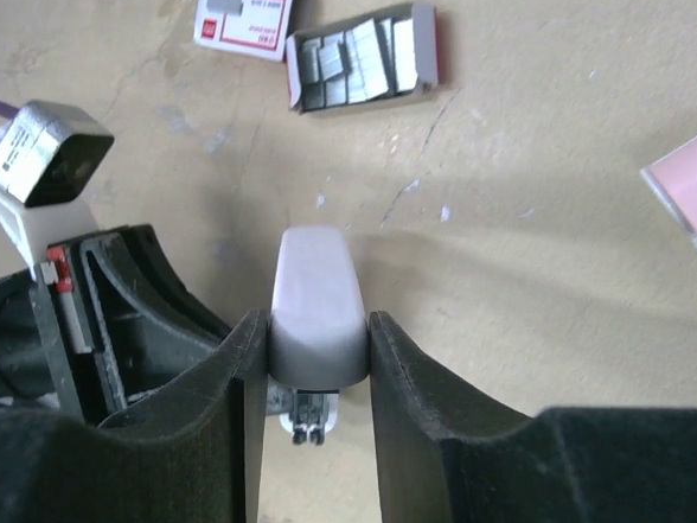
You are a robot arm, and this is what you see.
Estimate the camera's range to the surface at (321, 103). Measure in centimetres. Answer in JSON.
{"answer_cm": 26.4}
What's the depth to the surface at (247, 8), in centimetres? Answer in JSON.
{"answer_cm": 27.4}
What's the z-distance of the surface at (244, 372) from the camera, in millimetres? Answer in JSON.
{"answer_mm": 95}
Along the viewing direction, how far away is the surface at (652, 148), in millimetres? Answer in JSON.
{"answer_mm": 200}
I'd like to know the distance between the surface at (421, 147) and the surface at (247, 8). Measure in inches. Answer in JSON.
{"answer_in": 4.8}
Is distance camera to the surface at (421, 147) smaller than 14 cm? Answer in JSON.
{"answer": false}
